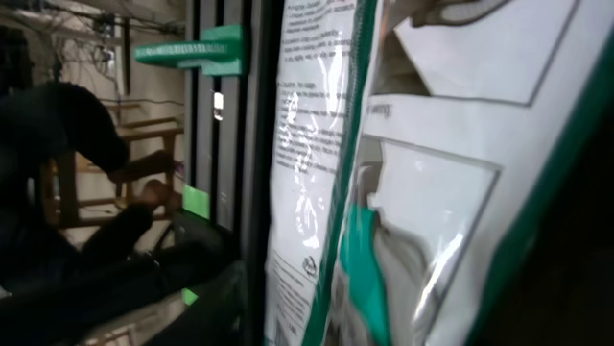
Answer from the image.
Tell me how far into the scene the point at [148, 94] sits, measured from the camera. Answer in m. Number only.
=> 1.594
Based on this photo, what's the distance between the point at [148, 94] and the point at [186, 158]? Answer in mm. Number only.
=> 1639
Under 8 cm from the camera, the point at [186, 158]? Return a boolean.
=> false
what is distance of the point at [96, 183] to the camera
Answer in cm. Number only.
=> 160.2
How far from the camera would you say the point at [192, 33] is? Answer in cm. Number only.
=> 16.4
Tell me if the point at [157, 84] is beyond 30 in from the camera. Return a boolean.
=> true
